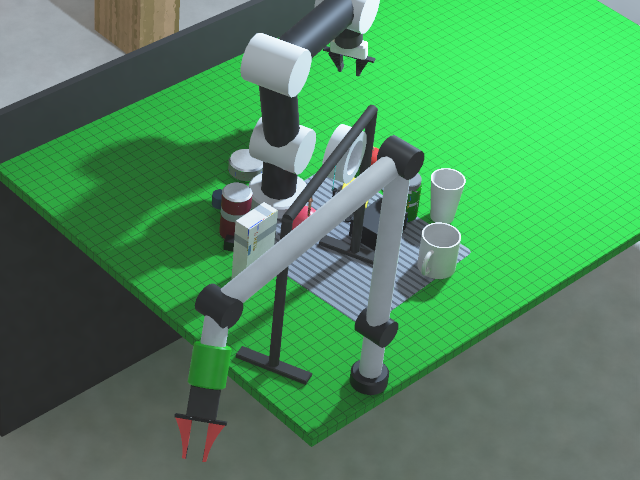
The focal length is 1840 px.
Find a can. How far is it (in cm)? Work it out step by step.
Location: (234, 206)
Edge pixels: (234, 235), (237, 183)
Apparent size = sqrt((237 - 234)^2 + (235 - 183)^2) = 52 px
Physical size ≈ 11.5 cm
Distance = focal length * physical size / apparent size = 1840 * 11.5 / 52 = 406.9 cm
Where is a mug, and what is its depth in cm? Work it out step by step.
Location: (438, 250)
Edge pixels: (434, 278), (443, 223)
Apparent size = sqrt((443 - 434)^2 + (278 - 223)^2) = 56 px
Physical size ≈ 12.4 cm
Distance = focal length * physical size / apparent size = 1840 * 12.4 / 56 = 407.4 cm
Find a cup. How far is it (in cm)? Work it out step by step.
Location: (445, 194)
Edge pixels: (446, 223), (448, 168)
Apparent size = sqrt((448 - 446)^2 + (223 - 168)^2) = 55 px
Physical size ≈ 12.4 cm
Distance = focal length * physical size / apparent size = 1840 * 12.4 / 55 = 414.8 cm
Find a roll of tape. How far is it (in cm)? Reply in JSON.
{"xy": [349, 157], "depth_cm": 375.6}
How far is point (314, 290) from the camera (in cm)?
394.8
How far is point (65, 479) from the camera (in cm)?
465.7
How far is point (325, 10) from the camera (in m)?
4.00
